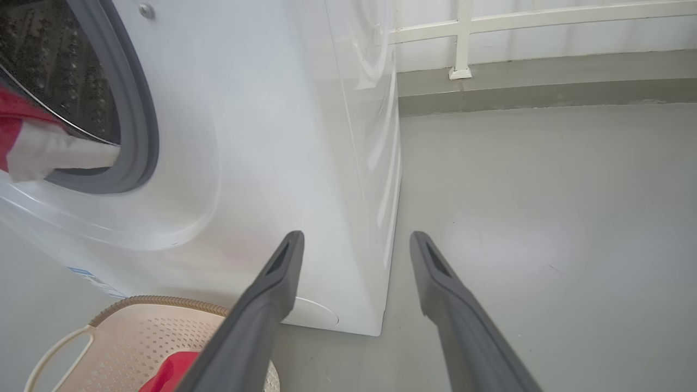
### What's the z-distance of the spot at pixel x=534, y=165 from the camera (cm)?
67.5 cm

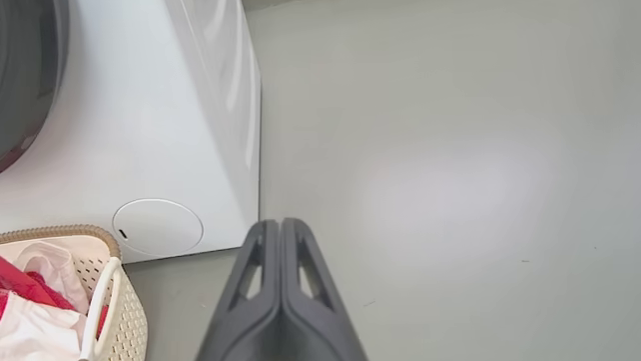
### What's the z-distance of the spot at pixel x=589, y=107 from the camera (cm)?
77.4 cm

